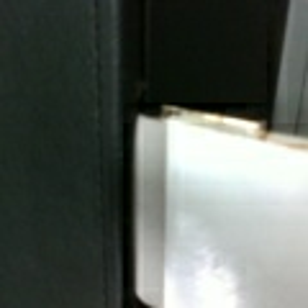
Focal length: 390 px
the surface at (75, 255) distance from the dark lid at (57, 155): 2.6 centimeters.
the dark lid at (57, 155) distance to camera: 9.5 centimeters.
viewer distance to the surface at (229, 121): 6.1 centimeters.
camera-to-surface at (75, 255) distance: 10.0 centimeters.
